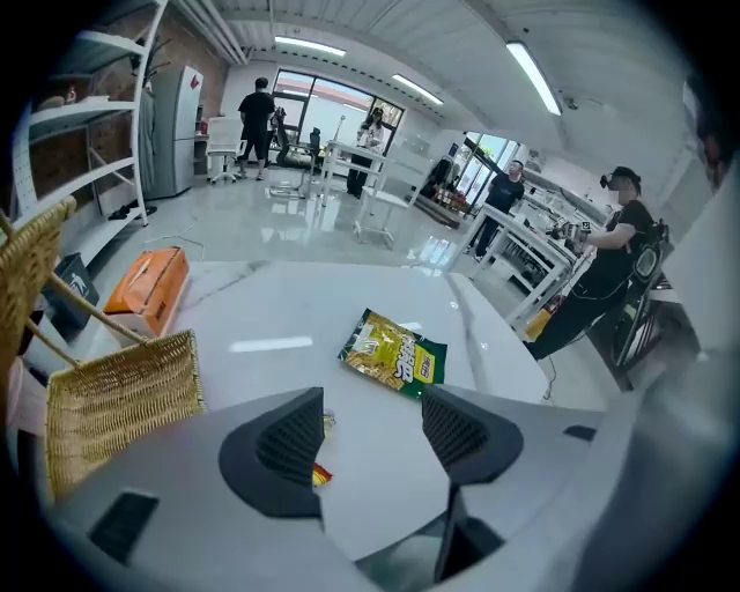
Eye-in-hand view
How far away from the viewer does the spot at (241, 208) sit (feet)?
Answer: ~4.4 feet
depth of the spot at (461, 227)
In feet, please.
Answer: ~13.8 feet
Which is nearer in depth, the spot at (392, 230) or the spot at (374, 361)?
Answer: the spot at (374, 361)
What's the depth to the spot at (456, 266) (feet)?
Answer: ~6.6 feet
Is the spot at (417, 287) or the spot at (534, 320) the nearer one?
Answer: the spot at (417, 287)
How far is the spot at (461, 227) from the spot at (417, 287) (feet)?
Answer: ~15.6 feet
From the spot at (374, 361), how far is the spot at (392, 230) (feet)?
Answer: ~6.9 feet
